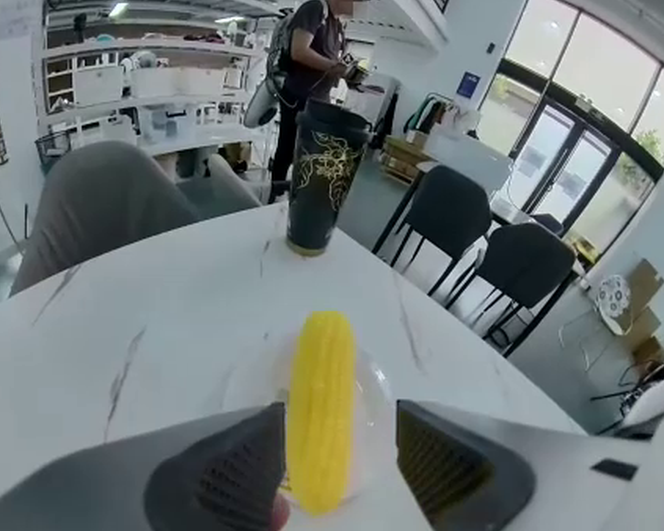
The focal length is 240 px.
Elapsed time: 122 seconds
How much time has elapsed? 122 seconds have elapsed.
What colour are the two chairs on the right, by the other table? Black or very dark grey
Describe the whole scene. In a bright indoor space, a gripper reaches over a white table holding a yellow corn cob on a plate and a dark cup with a gold design. Behind the table are chairs, cluttered shelves and a standing person wearing a backpack. Large windows and glass doors are on the right.
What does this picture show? A gripper is positioned around a yellow corn cob on a plate, on a white marble-patterned table with a dark tumbler further back.
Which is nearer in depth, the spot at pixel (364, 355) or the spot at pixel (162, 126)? The spot at pixel (364, 355).
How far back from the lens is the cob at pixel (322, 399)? 15.0 cm.
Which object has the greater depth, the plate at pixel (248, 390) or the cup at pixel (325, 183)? The cup.
